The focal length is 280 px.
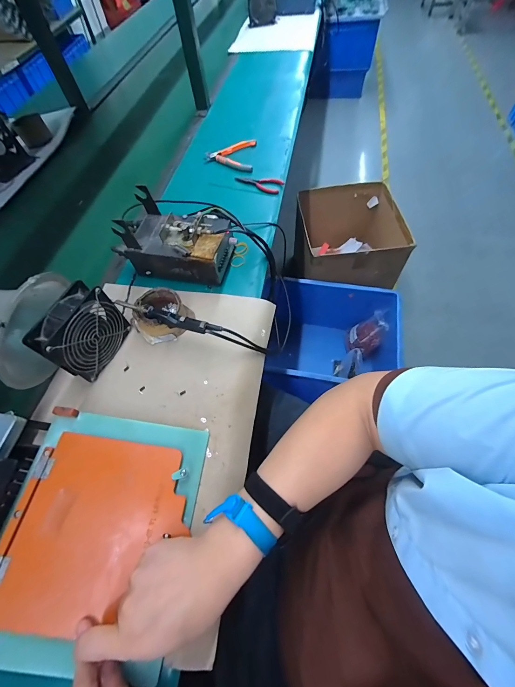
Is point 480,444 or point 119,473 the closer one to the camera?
point 480,444

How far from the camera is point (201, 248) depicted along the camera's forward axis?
50.8 centimetres

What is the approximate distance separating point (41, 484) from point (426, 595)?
41.9cm

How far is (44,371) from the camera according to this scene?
44.9 centimetres

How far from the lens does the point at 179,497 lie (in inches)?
14.62

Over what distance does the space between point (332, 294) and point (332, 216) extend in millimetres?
521

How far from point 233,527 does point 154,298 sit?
39.8 centimetres

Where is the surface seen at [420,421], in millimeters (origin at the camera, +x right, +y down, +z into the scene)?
(147, 70, 256)

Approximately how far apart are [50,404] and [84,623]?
291 millimetres

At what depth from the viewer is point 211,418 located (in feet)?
1.412

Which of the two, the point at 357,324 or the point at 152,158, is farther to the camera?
the point at 357,324

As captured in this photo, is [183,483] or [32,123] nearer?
[183,483]

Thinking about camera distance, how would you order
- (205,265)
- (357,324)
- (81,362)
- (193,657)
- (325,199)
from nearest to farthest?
(193,657), (81,362), (205,265), (357,324), (325,199)

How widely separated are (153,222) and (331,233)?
1163mm

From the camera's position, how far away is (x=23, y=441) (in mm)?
405

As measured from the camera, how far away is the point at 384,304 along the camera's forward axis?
44.16 inches

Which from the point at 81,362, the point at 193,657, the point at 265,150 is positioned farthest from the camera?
the point at 265,150

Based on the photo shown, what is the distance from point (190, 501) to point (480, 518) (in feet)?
1.028

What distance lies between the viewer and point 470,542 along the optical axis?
0.626 ft

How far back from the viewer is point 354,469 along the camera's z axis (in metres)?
0.317

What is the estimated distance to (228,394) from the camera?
17.70 inches

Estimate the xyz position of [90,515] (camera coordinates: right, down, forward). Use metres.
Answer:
(-0.209, 0.215, 0.355)

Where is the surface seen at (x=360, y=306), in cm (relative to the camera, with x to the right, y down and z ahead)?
(42.8, -15.2, 117.8)
